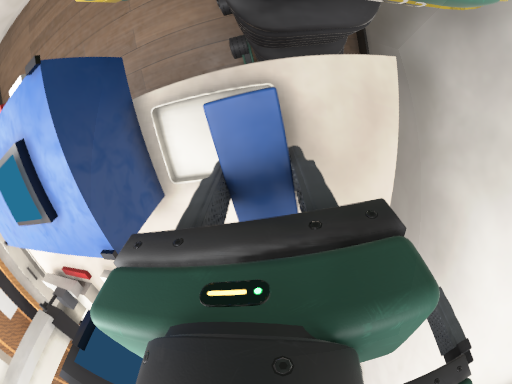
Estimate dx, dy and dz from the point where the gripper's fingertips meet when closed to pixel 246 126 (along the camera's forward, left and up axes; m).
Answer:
(-0.050, 0.010, 0.019)

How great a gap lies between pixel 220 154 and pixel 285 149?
4.5cm

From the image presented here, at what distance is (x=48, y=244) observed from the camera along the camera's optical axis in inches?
8.80

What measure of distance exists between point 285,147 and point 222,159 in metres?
0.04

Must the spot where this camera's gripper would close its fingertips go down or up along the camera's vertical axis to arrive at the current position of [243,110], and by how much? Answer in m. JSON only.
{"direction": "up", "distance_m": 0.029}

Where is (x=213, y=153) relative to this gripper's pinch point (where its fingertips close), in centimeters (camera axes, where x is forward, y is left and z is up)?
(11.0, 6.5, 3.1)

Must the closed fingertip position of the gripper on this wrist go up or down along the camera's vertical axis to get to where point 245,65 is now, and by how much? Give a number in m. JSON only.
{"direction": "up", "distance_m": 0.137}

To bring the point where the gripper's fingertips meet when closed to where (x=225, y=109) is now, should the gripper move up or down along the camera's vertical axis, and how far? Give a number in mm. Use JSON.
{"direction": "up", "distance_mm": 30}

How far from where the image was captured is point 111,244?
0.20m

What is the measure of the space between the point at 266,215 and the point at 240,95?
0.307 ft

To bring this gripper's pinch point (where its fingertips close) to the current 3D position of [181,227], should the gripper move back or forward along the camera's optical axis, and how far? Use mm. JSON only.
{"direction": "back", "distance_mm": 83}

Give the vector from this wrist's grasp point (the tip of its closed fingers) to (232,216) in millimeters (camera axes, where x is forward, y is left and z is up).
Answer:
(167, 43, -65)

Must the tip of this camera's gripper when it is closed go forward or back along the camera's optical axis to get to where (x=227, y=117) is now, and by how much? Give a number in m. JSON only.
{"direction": "back", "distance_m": 0.052}

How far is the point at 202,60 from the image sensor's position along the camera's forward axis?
88.8cm

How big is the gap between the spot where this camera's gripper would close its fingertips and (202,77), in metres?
0.16

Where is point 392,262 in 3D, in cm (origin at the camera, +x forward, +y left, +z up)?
(4.6, -3.6, -1.9)

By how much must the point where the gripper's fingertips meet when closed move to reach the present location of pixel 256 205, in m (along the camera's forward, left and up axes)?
(-0.020, 0.003, -0.035)

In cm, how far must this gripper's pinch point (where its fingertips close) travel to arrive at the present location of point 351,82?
18.1

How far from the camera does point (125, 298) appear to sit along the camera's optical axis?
2.05 inches

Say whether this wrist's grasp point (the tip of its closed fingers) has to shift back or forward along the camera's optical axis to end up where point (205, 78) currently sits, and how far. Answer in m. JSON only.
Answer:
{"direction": "forward", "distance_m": 0.060}
